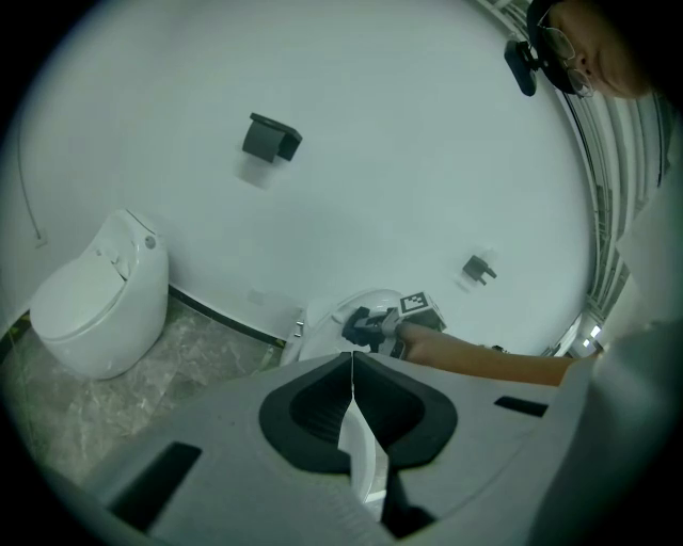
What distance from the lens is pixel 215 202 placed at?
55.6cm

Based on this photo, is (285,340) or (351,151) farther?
(285,340)

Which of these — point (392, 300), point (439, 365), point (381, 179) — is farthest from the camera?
point (381, 179)

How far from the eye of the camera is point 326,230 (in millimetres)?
656

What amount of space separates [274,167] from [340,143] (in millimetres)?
268

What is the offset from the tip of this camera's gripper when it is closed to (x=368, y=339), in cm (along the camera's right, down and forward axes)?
(3.9, 9.7, 23.7)

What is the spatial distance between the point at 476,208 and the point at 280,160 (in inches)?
35.33

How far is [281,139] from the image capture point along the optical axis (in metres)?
0.404

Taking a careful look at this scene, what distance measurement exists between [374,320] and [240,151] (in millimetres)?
770

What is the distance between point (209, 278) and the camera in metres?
0.723

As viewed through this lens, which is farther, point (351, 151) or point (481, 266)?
point (481, 266)

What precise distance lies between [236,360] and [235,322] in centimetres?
23.2

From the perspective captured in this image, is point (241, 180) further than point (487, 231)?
No

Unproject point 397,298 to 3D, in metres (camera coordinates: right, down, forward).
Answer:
(0.150, 0.075, 0.473)

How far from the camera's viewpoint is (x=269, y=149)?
0.419 metres

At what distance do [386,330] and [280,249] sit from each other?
57.7 centimetres

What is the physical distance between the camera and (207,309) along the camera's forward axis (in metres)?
0.804

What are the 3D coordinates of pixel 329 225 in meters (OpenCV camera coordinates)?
(-0.076, -0.197, 0.648)

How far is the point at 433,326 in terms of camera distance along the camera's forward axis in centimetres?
28.5

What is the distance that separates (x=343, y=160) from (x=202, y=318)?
46.35 inches

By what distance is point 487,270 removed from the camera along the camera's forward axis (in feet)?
2.286

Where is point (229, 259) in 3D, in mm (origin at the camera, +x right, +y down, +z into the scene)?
(-573, -66, 684)

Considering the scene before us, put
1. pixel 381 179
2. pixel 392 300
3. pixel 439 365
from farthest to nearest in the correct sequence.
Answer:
pixel 381 179
pixel 392 300
pixel 439 365

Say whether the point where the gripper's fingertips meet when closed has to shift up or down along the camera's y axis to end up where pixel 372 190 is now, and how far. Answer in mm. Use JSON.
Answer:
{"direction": "up", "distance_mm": 381}

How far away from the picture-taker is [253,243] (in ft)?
2.160

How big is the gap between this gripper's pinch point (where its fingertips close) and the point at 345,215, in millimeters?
597

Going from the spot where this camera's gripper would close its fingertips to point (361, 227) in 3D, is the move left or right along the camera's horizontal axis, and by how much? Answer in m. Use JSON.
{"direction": "right", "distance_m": 0.049}
